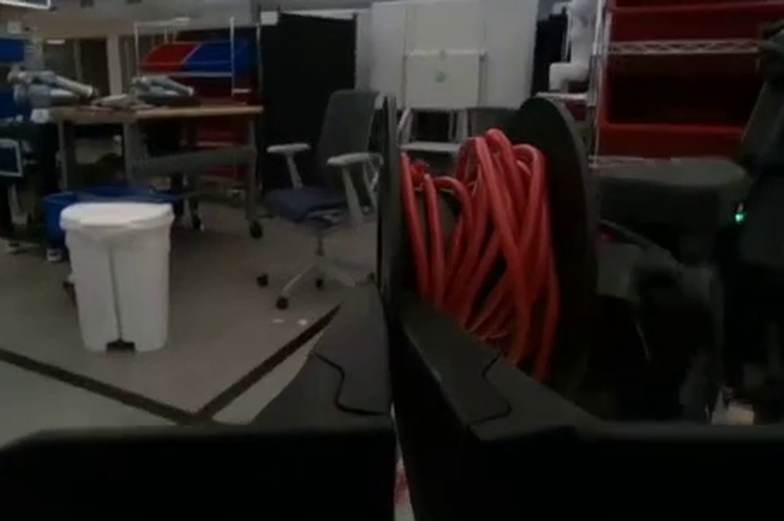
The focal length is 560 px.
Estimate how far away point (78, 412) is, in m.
1.955
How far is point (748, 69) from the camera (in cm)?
152.6
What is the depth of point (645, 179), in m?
0.258
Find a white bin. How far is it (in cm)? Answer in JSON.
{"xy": [119, 230], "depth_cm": 223.4}
